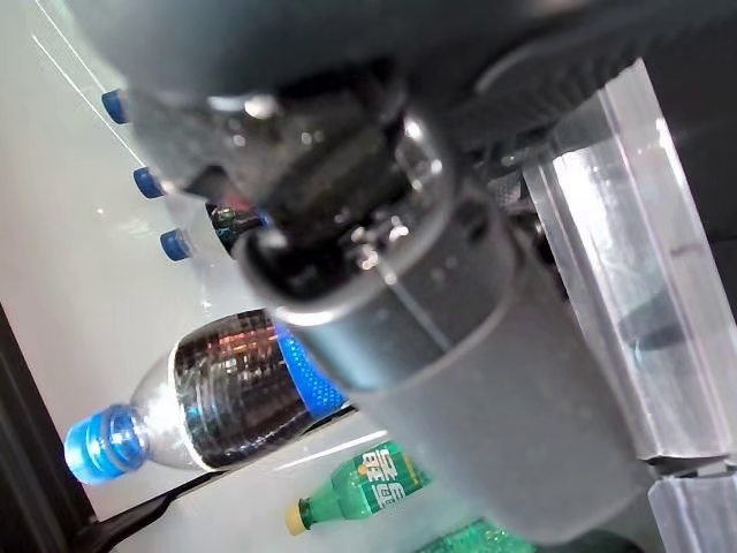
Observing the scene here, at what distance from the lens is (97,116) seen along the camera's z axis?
1.747ft

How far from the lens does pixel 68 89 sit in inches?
20.72

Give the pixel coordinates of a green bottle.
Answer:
(356, 483)
